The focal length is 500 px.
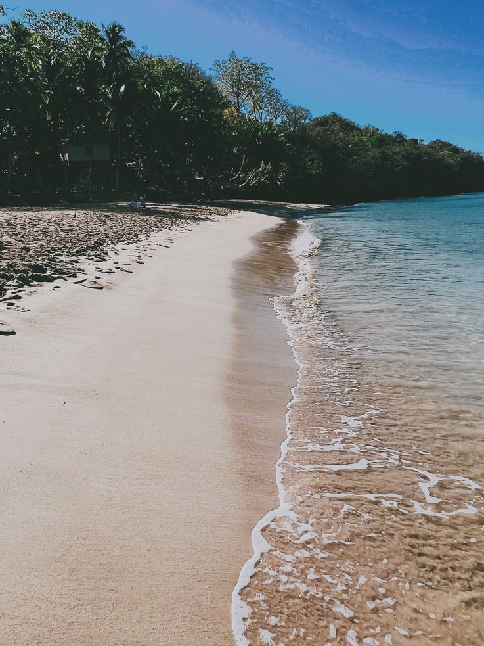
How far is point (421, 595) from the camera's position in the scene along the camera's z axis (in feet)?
8.24

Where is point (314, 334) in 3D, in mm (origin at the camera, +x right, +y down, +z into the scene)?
(1043, 167, 7381)

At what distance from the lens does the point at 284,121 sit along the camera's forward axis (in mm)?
63504

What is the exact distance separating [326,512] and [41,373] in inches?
101

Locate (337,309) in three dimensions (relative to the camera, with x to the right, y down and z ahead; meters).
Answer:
(1.70, -0.24, 9.17)

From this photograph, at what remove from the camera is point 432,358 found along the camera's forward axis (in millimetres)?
6327

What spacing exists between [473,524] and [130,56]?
1512 inches

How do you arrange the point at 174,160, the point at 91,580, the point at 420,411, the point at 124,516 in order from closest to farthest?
the point at 91,580 → the point at 124,516 → the point at 420,411 → the point at 174,160

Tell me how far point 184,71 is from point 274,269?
145 ft

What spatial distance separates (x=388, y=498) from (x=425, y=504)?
0.23 metres

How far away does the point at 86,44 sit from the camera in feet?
111

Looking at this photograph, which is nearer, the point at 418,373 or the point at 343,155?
the point at 418,373

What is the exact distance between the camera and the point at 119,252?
11859 mm

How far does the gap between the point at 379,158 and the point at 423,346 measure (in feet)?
260

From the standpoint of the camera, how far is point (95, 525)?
101 inches

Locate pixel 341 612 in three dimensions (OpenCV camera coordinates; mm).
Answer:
(453, 1341, 2354)

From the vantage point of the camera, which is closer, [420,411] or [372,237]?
[420,411]

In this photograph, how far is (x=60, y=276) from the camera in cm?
781

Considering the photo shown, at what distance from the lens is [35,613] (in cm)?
202

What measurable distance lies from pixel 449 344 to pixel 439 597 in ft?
16.4

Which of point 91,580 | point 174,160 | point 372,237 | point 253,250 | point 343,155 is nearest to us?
point 91,580

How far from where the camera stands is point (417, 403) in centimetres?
493

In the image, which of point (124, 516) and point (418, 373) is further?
point (418, 373)
